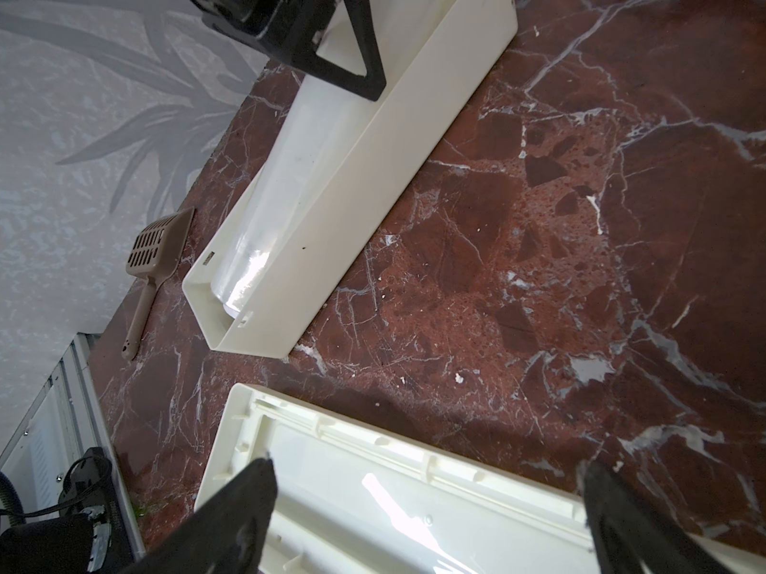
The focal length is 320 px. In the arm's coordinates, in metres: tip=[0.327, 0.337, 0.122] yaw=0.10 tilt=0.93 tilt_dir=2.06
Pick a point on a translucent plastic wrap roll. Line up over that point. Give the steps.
Translucent plastic wrap roll: at (273, 199)
Where the gripper would land: (512, 449)
Offset right in the image: about -0.144 m
Offset up in the image: about 0.156 m
Image right, in the arm's axes = (cos(yaw), sin(yaw)) = (cos(0.10), sin(0.10)) = (0.995, 0.100)
Image up, in the arm's axes = (-sin(yaw), cos(yaw)) = (-0.100, 0.995)
Move = offset right * image right + offset up * image up = -0.144 * (0.995, 0.100) + 0.156 * (-0.100, 0.995) = (-0.159, 0.141) m
Target = tip + move = (0.327, 0.337) + (-0.159, 0.141) = (0.168, 0.478) m
Length of the move = sqrt((-0.159)^2 + 0.141^2) = 0.213 m
Lined up to begin with (within 0.02 m)? 0.213 >= 0.02, so no
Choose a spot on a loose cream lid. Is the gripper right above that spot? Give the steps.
Loose cream lid: at (398, 496)
Where the gripper would land: (512, 449)
Offset right in the image: about -0.074 m
Offset up in the image: about -0.028 m
Image right, in the arm's axes = (cos(yaw), sin(yaw)) = (cos(0.10), sin(0.10)) = (0.995, 0.100)
Image up, in the arm's axes = (-sin(yaw), cos(yaw)) = (-0.100, 0.995)
Move = offset right * image right + offset up * image up = -0.074 * (0.995, 0.100) + (-0.028) * (-0.100, 0.995) = (-0.071, -0.035) m
Target = tip + move = (0.327, 0.337) + (-0.071, -0.035) = (0.256, 0.302) m
Length of the move = sqrt((-0.071)^2 + (-0.035)^2) = 0.079 m
Lined up (within 0.02 m)? 0.079 >= 0.02, so no
